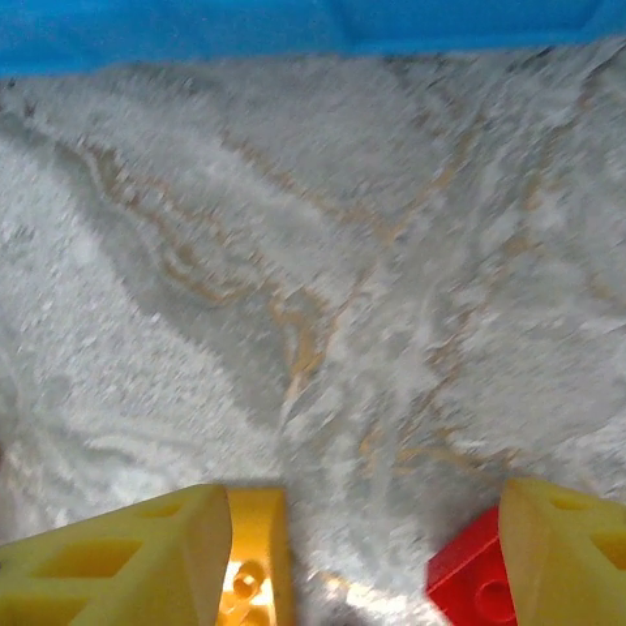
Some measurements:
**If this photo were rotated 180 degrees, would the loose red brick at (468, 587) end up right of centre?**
No.

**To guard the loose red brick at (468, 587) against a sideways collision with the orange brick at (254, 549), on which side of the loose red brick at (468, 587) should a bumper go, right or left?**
Left.

